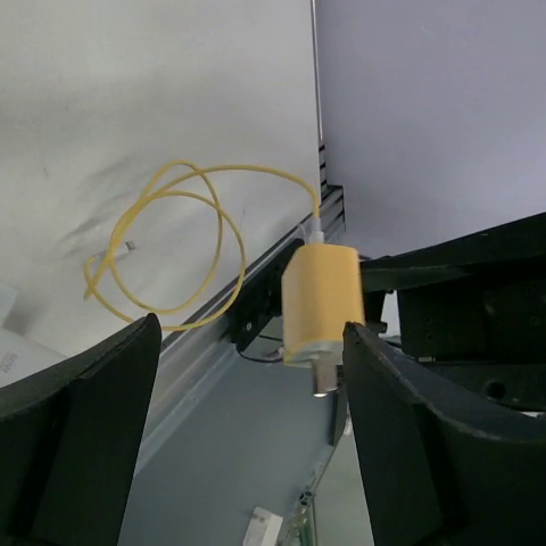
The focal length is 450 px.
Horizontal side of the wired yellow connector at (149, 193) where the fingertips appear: right
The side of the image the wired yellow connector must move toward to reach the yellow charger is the right.
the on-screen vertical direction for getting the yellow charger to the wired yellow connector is up
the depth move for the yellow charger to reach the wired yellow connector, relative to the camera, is farther
